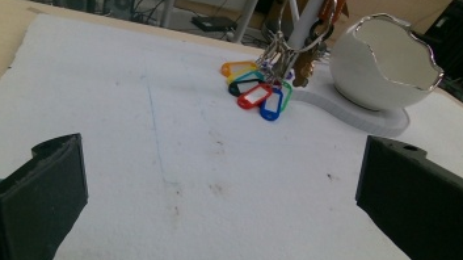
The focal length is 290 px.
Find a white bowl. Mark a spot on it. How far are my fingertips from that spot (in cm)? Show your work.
Where the fingertips would meet: pixel (217, 148), depth ≈ 11.4 cm
White bowl: pixel (384, 42), depth ≈ 41.0 cm
Forward = object depth - fingertip depth = 41.0 - 11.4 = 29.6 cm
Right of the fingertips ≈ 26.9 cm
Down from the fingertips ≈ -13.4 cm
Straight-line distance = √(forward² + right² + down²) = √(29.6² + 26.9² + (-13.4)²) = 42.2 cm
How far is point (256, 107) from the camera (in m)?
0.337
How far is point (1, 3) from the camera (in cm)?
38.9
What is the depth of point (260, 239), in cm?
20.1
